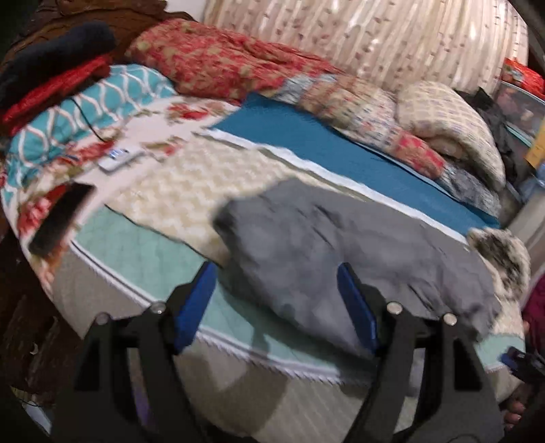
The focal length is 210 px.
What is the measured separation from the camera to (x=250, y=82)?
0.605 m

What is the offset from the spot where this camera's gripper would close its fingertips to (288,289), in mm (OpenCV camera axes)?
(11, 25, 35)

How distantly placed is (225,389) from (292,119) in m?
0.678

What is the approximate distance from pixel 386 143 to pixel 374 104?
31.6 centimetres

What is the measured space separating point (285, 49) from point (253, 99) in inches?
21.51

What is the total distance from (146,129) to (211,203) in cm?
34.2

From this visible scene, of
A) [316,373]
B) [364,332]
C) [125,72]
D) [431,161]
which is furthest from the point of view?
[431,161]

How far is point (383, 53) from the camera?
83.7cm

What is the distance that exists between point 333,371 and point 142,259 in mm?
247

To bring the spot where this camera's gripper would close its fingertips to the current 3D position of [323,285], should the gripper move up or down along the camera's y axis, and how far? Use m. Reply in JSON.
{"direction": "down", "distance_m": 0.027}

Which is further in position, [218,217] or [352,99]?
[352,99]

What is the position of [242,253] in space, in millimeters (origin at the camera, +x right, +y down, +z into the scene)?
(-27, 30, 167)

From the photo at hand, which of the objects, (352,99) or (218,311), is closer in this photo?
(218,311)

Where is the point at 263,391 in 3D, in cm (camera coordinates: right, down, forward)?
(-1.2, 16.2, 14.5)

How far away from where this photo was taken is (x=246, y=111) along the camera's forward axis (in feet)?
2.004

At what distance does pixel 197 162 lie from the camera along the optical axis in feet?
1.192

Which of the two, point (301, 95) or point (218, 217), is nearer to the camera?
point (218, 217)

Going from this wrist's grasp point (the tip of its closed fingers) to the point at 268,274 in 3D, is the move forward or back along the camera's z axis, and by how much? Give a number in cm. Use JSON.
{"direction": "forward", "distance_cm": 3.4}

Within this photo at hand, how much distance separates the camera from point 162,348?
0.051m

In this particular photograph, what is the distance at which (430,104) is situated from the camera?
641 millimetres

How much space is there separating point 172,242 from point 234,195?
0.409 ft

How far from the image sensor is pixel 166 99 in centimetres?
60.1

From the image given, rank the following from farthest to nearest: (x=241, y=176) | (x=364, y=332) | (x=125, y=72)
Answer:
(x=125, y=72), (x=241, y=176), (x=364, y=332)

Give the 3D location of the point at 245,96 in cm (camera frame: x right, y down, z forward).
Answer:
(-10.3, -41.0, 63.3)

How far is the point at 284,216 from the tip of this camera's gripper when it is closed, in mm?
80

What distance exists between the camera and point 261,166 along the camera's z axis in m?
0.398

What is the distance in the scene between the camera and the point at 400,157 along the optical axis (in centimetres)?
61.8
